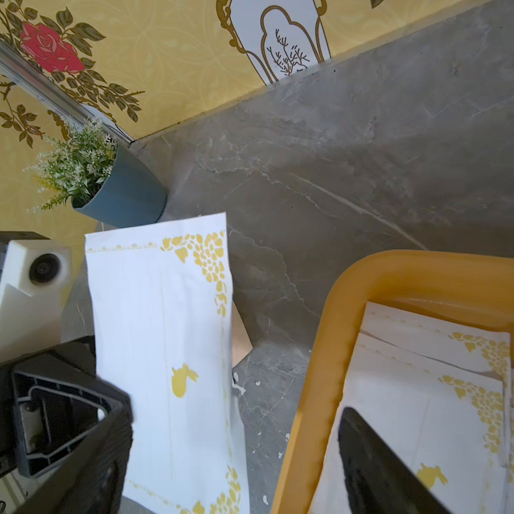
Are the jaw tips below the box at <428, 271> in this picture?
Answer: Yes.
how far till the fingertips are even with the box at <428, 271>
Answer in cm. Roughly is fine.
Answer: 12 cm along the approach axis.
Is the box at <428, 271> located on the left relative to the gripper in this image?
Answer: No
